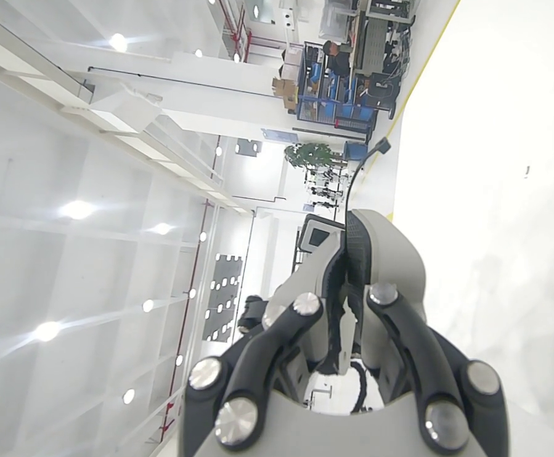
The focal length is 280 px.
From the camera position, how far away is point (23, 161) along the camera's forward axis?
4.890 metres

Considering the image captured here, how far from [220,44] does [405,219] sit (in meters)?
7.716

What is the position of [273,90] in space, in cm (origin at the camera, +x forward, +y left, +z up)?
(475.4, 0.3, 231.8)

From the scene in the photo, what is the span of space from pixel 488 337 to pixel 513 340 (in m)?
0.037

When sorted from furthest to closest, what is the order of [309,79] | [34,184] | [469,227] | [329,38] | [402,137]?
[34,184] > [309,79] > [329,38] > [402,137] > [469,227]

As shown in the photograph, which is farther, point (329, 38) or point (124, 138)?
point (124, 138)

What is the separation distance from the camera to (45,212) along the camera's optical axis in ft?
16.919

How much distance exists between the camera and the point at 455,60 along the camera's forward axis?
40.4 centimetres

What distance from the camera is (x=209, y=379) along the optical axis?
0.075 metres

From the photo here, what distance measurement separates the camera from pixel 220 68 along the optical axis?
5163 mm

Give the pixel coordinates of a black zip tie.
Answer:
(352, 181)

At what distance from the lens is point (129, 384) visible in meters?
6.277

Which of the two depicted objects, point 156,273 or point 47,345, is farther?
point 156,273

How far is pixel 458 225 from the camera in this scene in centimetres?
32.4

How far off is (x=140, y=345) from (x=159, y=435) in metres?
2.272

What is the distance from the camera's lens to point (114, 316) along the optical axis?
602.8 centimetres

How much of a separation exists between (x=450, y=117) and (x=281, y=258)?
7254 millimetres

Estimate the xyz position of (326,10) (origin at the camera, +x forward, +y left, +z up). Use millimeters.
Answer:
(3643, -693, 2944)
